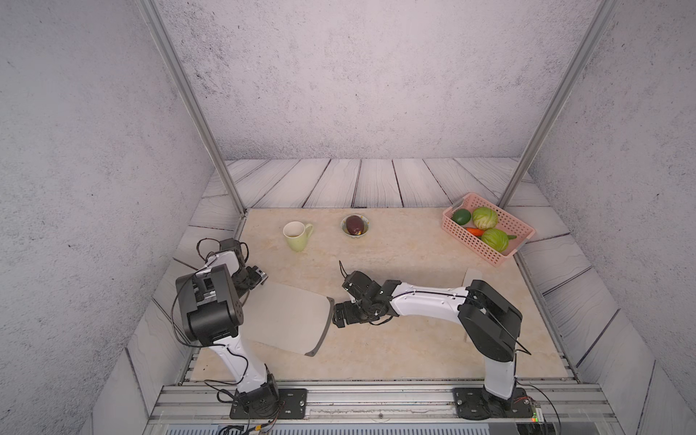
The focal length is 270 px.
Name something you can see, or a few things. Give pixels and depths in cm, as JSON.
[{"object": "small patterned bowl", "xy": [355, 226], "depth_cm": 108.9}, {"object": "orange carrot", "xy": [476, 232], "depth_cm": 110.8}, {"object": "dark green avocado", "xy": [461, 216], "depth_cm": 115.1}, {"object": "purple eggplant", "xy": [355, 224], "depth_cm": 110.0}, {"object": "pink plastic basket", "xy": [508, 222], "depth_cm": 111.3}]
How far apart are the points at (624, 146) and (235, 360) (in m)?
1.051
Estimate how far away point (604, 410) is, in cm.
73.4
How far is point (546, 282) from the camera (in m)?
0.986
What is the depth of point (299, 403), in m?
0.741
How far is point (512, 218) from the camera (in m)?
1.096
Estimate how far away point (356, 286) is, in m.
0.700
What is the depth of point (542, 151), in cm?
99.9
